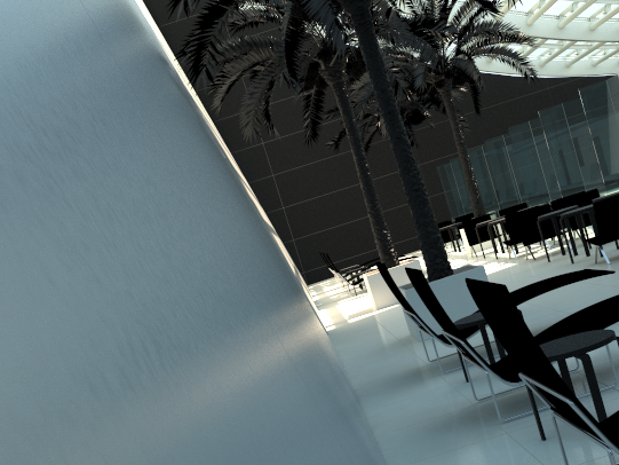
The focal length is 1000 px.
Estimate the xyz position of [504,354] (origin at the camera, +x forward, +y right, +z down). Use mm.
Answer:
(8158, 1607, 1005)

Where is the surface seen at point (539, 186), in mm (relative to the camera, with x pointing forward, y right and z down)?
(23392, 5338, -1050)

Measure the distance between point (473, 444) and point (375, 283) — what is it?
11.8 metres

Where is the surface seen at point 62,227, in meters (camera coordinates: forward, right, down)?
(0.94, -0.23, 0.00)

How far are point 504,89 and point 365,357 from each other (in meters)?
27.0

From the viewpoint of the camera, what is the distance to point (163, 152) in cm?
283

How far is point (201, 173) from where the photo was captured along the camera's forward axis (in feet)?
14.7

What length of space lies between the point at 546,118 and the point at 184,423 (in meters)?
20.3

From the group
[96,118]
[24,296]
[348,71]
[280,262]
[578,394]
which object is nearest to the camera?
[24,296]

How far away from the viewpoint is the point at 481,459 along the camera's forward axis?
5.85m

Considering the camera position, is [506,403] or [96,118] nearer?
[96,118]

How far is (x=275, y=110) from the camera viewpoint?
122ft

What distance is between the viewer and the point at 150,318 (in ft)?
3.65

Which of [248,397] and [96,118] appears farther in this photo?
[96,118]

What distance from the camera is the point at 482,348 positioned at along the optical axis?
998 centimetres

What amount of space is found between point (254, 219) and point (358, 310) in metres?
9.07

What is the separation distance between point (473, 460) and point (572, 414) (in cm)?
153

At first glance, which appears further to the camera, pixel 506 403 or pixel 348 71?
pixel 348 71

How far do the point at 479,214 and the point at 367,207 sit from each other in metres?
8.10

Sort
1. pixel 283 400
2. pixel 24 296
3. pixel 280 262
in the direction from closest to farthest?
pixel 24 296
pixel 283 400
pixel 280 262

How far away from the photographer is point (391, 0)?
1474 centimetres

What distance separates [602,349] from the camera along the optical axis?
802 cm

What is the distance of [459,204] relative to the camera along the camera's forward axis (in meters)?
34.8
